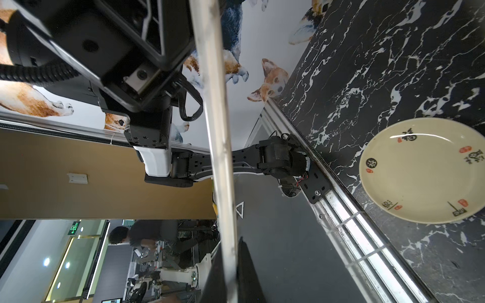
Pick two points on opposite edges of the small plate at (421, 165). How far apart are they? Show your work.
True size ≈ 14.9 cm
Opposite edges: (422, 118), (422, 222)
Size in pixels = 222 - 118 = 104 px
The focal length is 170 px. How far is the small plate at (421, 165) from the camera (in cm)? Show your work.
Distance from the camera = focal length * true size / size in pixels = 170 * 14.9 / 104 = 24.4 cm
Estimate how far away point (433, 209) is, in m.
0.246
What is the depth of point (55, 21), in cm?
7.6
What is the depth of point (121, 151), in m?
0.802
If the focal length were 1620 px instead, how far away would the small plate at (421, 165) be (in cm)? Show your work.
Distance from the camera = focal length * true size / size in pixels = 1620 * 14.9 / 104 = 232.1 cm
